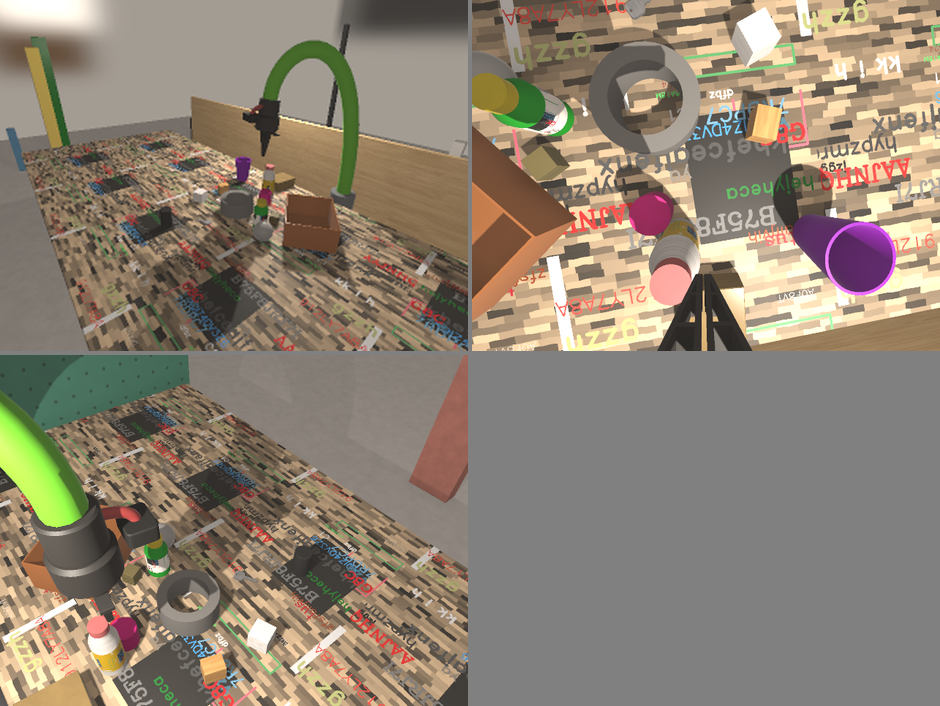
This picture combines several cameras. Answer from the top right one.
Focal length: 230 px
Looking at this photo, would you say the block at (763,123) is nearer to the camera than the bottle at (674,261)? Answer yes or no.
no
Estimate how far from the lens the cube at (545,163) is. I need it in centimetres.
~24.8 cm
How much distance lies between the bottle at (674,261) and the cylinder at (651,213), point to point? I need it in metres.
~0.087 m
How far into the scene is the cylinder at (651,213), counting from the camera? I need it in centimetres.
~24.4 cm
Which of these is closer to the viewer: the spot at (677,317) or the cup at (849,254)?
the spot at (677,317)
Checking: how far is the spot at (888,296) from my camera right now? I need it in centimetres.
~30.5 cm
